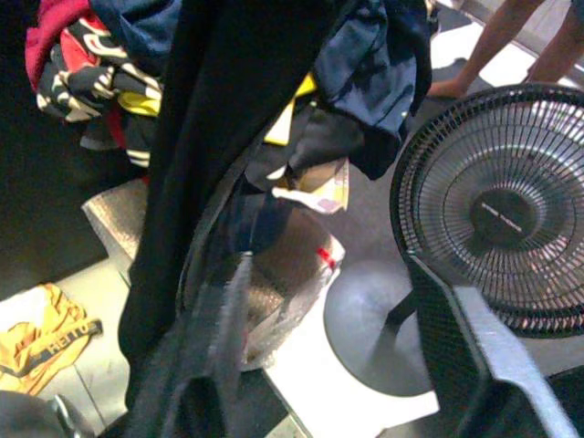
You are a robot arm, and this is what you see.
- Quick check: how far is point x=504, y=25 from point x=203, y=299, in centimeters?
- Approx. 137.6 cm.
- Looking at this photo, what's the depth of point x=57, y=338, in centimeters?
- Approx. 75.6 cm.
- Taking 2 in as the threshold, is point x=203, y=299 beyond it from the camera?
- Yes.
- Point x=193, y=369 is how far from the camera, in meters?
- Approx. 0.068 m.
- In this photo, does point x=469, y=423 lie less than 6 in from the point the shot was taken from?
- Yes.
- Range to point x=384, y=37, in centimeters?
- Approx. 36.3 cm.
